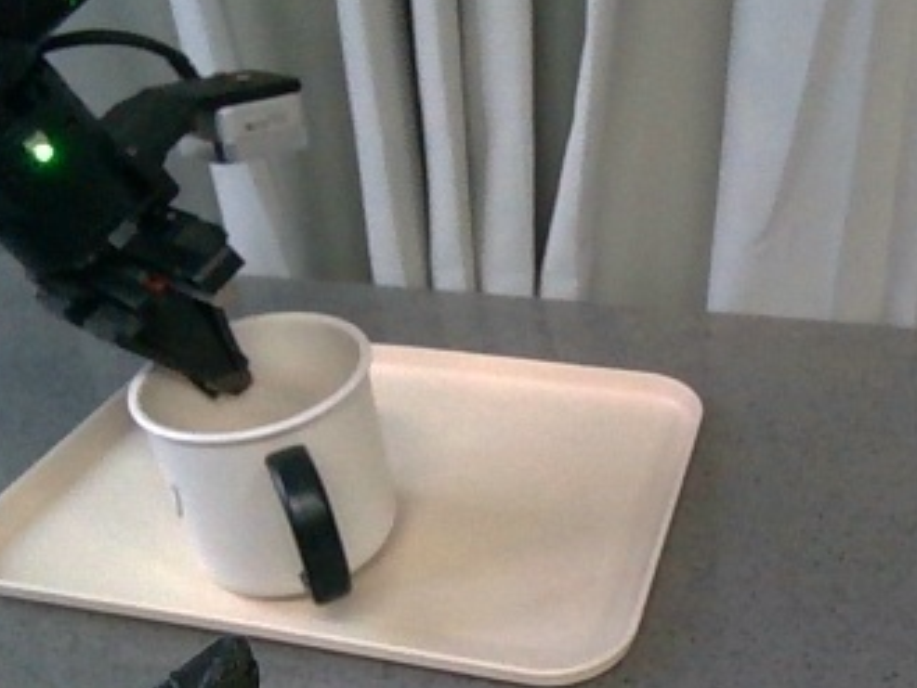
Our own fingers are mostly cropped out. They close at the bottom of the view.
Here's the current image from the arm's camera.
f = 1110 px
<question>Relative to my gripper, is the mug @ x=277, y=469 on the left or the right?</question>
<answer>left</answer>
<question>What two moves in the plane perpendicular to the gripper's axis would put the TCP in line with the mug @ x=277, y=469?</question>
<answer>left 139 mm, down 151 mm</answer>
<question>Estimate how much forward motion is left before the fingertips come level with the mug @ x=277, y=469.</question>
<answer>272 mm</answer>
